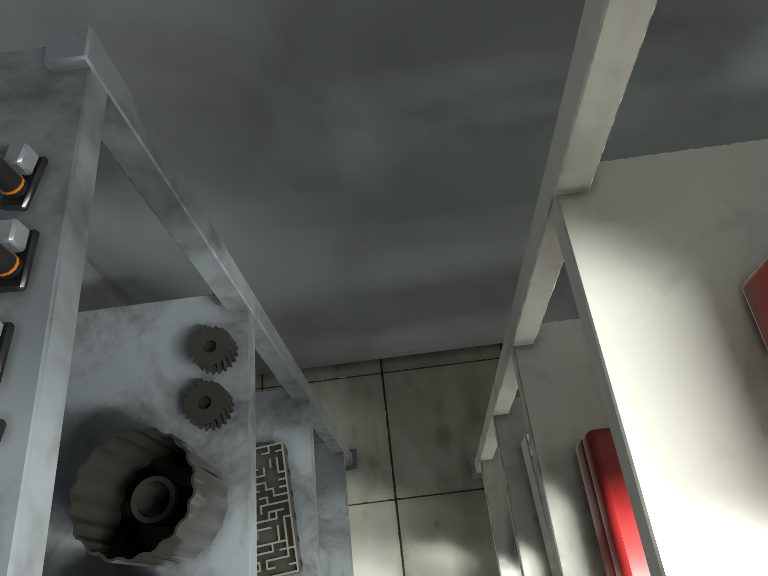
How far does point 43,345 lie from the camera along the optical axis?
0.38m

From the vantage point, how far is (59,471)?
0.80m

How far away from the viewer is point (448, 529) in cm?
180.0

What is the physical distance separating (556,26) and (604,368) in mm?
613

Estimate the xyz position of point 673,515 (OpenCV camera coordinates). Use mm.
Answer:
(211, 166, 450)

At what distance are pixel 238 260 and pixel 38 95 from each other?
3.080 ft

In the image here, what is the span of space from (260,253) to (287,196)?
0.22 metres

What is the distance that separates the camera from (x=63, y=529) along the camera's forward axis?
2.511 ft

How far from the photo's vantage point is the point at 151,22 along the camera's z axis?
83.6 cm

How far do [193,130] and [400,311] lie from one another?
0.87 metres

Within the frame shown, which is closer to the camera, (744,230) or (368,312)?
(744,230)

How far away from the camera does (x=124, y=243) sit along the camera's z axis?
51.07 inches

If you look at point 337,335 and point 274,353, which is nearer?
point 274,353

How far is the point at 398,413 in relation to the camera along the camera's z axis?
1.97 metres

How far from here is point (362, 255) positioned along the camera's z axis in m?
1.44

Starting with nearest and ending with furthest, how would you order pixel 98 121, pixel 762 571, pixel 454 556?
pixel 762 571
pixel 98 121
pixel 454 556

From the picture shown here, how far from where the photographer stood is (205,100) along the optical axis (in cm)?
96.9

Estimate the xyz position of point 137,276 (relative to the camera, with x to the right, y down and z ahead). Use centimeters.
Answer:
(-56.7, -2.6, 142.2)

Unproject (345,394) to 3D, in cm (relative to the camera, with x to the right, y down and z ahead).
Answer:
(-12.5, 34.6, 201.0)

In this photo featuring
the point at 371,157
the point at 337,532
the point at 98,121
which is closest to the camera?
the point at 98,121

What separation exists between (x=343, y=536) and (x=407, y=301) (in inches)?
25.34

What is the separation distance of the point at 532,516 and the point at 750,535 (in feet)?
2.58

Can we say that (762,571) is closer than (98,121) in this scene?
Yes
